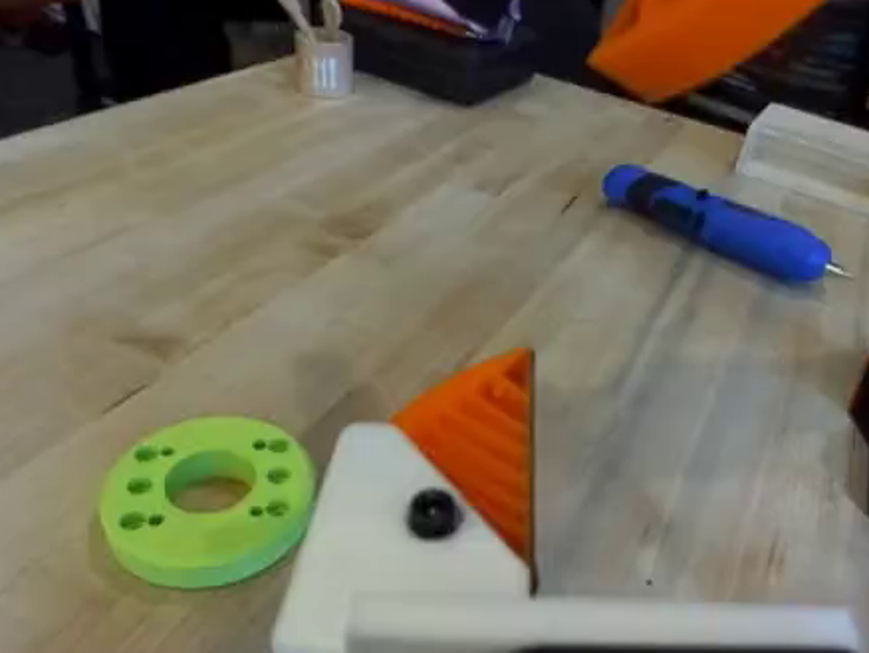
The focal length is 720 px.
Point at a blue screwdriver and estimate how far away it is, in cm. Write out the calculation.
Location: (756, 239)
Endpoints: (606, 174), (845, 277)
Span in the image = √((845 − 606)² + (277 − 174)²) = 260 px
True span ≈ 22.5 cm
Depth = focal length × true span / span in the image = 720 × 22.5 / 260 = 62.3 cm
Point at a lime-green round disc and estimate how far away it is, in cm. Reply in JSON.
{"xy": [187, 548], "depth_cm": 28.9}
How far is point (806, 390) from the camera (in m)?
0.48
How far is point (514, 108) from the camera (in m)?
0.82
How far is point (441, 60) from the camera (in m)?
0.78
